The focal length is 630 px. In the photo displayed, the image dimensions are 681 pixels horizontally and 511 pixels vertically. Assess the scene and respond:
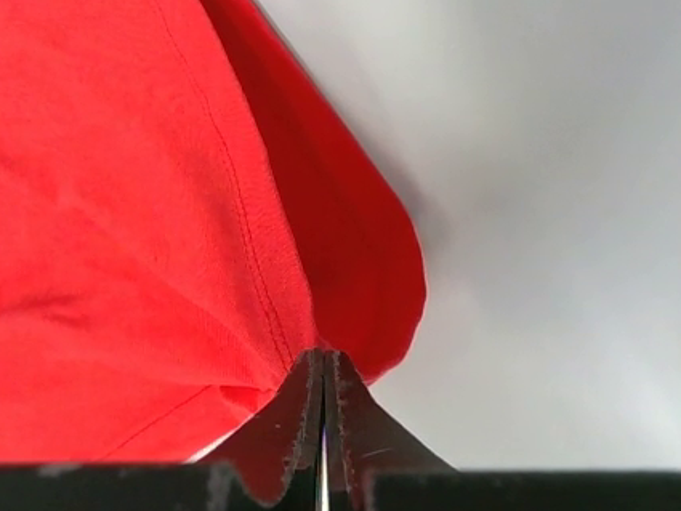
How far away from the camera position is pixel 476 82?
21.7cm

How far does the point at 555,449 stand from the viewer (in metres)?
0.234

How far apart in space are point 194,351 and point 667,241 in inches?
7.07

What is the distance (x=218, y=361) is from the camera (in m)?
0.248

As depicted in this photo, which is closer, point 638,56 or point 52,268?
point 638,56

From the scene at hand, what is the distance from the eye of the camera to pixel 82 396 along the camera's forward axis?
28.7 cm

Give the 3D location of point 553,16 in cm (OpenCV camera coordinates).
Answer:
(6.8, -7.6, 20.1)

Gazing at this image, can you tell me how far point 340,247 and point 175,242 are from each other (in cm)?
6.9

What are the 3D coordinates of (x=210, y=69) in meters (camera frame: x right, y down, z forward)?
(-0.050, -0.072, 0.242)

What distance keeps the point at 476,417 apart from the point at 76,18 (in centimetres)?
23.2

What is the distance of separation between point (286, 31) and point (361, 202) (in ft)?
0.240

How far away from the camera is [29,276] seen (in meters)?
0.284

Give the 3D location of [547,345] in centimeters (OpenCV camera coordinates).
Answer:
(7.6, 3.2, 22.7)

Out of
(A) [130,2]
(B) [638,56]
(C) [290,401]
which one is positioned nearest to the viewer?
(C) [290,401]

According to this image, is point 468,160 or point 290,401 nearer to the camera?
point 290,401

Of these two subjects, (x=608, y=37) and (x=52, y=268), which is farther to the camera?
(x=52, y=268)

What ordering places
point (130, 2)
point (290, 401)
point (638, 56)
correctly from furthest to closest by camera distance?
1. point (130, 2)
2. point (638, 56)
3. point (290, 401)

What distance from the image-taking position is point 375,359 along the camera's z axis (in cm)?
22.4

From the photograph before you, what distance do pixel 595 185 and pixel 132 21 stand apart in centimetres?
18.7

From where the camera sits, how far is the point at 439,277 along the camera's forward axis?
0.240 meters

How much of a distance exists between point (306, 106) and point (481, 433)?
147mm

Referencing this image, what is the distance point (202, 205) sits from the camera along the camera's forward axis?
0.243 meters

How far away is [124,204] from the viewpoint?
0.862ft
